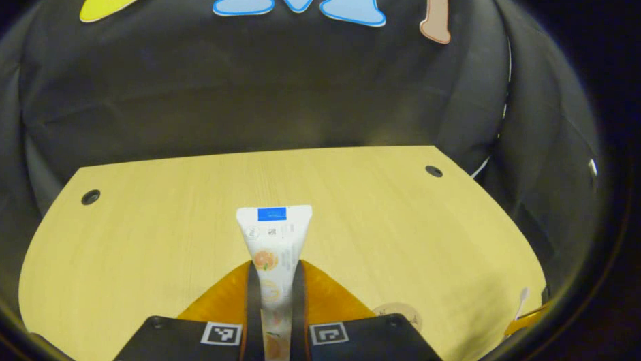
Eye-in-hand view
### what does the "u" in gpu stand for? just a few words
it stands for unit

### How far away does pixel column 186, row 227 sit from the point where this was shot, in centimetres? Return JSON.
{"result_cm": 32.3}

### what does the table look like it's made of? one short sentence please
it looks like light-colored wood or a wood-effect laminate.

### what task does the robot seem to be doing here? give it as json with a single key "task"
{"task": "holding up a tube with the gripper over a table"}

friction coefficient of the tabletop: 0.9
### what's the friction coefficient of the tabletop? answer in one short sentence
the tabletop's friction coefficient is 0.9.

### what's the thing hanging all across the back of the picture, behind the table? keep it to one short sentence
it looks like a black curtain or sheet of dark fabric.

